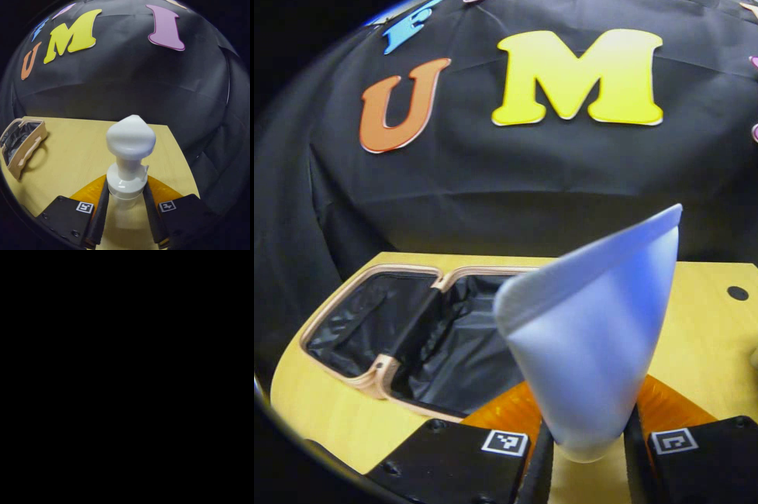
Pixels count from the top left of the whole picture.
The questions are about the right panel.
[request] How far away from the viewer does the wooden table at (712, 331) sit? I need it in mm. No need to be exact. Reply in plain English.
[reply] Estimated at 264 millimetres.
[request] The surface at (678, 174): more than 680 millimetres from the lens or not? True or false?
[reply] false
[request] Based on this photo, what's the distance between the wooden table at (712, 331) and the surface at (438, 191)? I need it in mm. No need to be exact. Reply in plain English.
[reply] Roughly 629 millimetres in a straight line.
